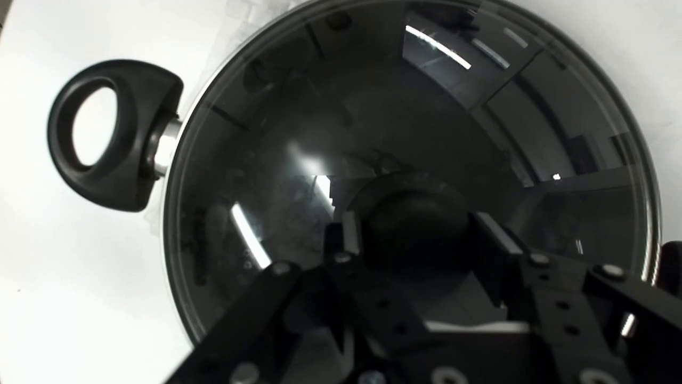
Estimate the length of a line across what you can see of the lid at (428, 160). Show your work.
True size: about 24.1 cm
Edges: (169, 177), (644, 147)
Size in pixels = sqrt((644 - 169)^2 + (177 - 147)^2) = 476 px
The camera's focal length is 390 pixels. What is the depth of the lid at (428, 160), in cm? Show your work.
Distance from the camera = focal length * true size / size in pixels = 390 * 24.1 / 476 = 19.7 cm
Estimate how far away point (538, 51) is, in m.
0.199
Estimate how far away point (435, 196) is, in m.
0.154
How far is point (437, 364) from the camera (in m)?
0.076
